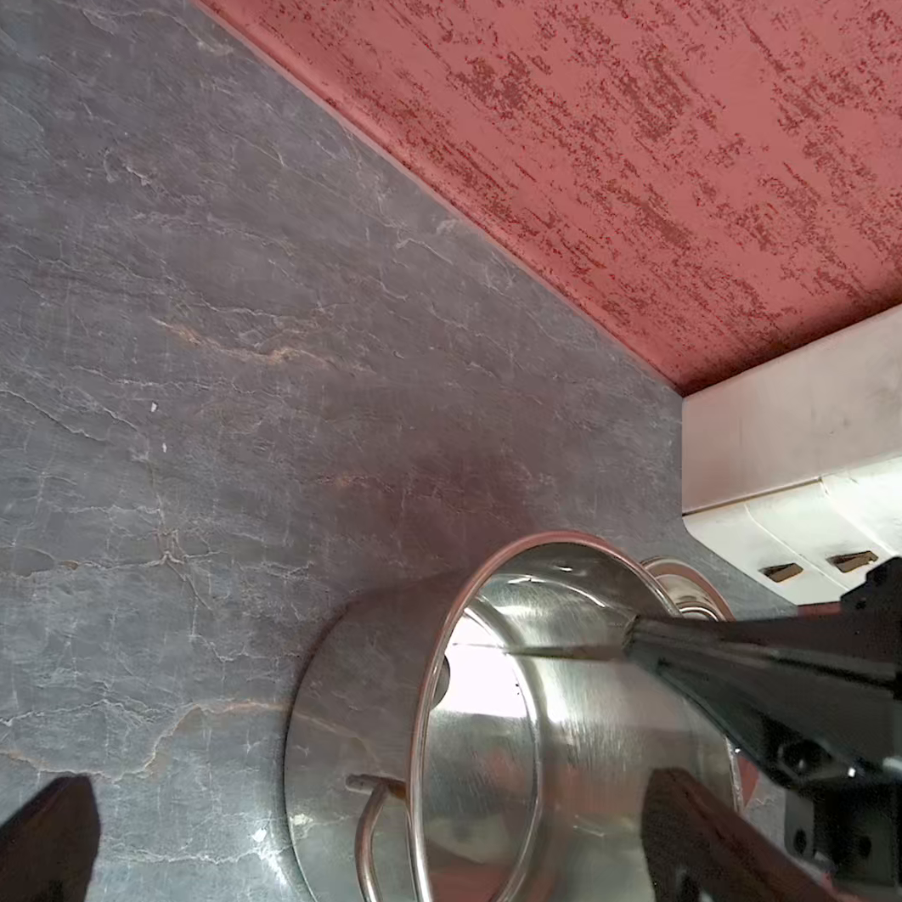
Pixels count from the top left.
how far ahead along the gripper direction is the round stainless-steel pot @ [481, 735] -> About 27.2 centimetres along the axis.
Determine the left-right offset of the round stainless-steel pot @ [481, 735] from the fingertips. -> 9.3 centimetres right, approximately.
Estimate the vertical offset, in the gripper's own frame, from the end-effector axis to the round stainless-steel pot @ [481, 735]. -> Move 30.9 centimetres down.
